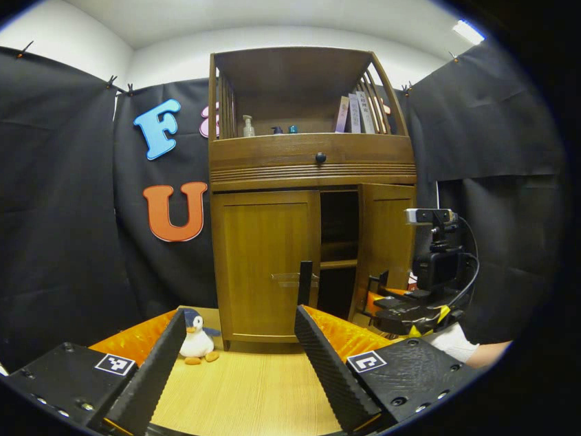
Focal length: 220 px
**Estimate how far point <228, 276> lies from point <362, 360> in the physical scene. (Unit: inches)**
They're about 19.9 in apart.

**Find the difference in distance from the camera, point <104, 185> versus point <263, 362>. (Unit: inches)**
5.6 in, approximately.

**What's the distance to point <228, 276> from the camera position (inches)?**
The camera is 20.9 in from point <228, 276>.

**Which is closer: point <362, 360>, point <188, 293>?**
Looks like point <362, 360>.

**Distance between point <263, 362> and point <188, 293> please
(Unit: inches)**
The distance is about 21.7 in.

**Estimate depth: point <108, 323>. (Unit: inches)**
Roughly 23.6 in.

